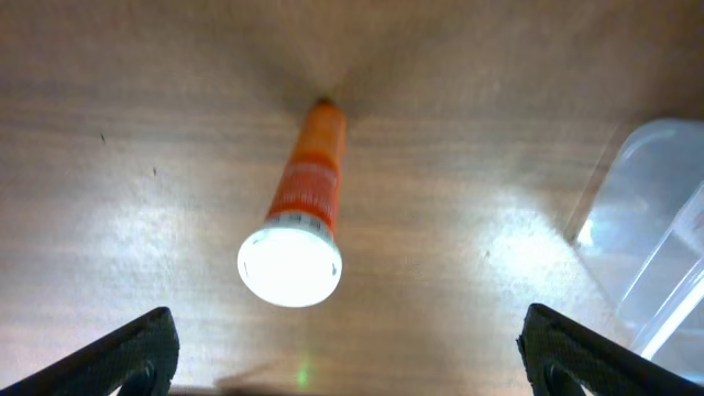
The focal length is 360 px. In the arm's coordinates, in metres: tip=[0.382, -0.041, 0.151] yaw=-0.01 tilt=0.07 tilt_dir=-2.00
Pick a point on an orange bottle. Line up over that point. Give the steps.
Orange bottle: at (289, 259)
Going straight down, the gripper lands at: (360, 127)
Error right in the picture ≈ -0.021 m
Error up in the picture ≈ -0.001 m
Picture right, in the arm's axes = (cos(yaw), sin(yaw)) = (cos(-0.01), sin(-0.01)) = (1.000, -0.010)
Picture up, in the arm's axes = (-sin(yaw), cos(yaw)) = (0.010, 1.000)
Move = error right × picture right + error up × picture up = -0.021 × (1.000, -0.010) + (-0.001) × (0.010, 1.000) = (-0.021, -0.001) m
Target = tip + move = (0.382, -0.041) + (-0.021, -0.001) = (0.361, -0.042) m
Length of the move = √((-0.021)² + (-0.001)²) = 0.021 m
Already lined up (within 0.02 m)? 0.021 ≥ 0.02, so no
